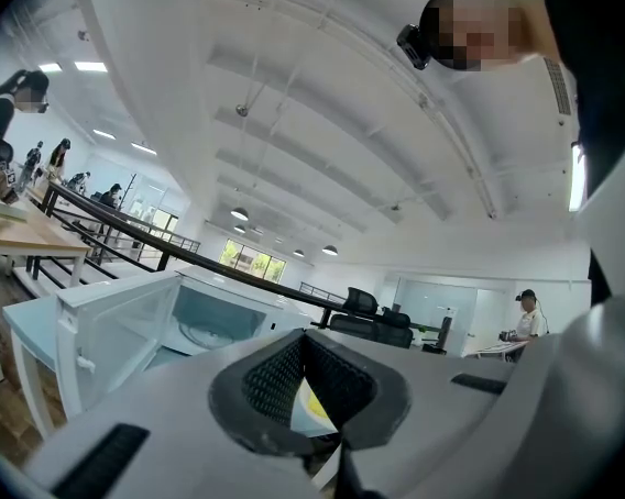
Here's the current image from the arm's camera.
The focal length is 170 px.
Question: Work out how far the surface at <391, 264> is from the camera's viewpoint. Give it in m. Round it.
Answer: 4.40 m

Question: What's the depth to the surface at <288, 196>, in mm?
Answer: 5102 mm

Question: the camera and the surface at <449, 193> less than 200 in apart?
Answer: yes

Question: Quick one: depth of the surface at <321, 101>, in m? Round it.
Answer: 2.12 m

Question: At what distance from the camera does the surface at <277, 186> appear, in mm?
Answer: 4589 mm

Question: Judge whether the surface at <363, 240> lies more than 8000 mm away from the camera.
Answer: no

